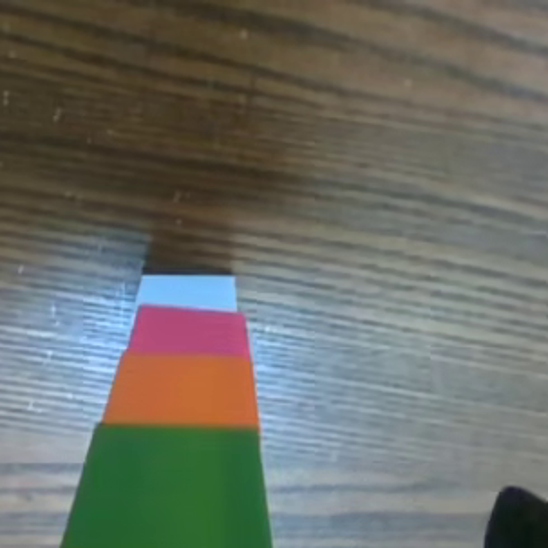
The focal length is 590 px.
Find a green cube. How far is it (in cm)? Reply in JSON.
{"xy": [169, 527], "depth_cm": 7.5}
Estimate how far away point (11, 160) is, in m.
0.151
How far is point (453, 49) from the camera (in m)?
0.140
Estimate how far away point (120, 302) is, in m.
0.168
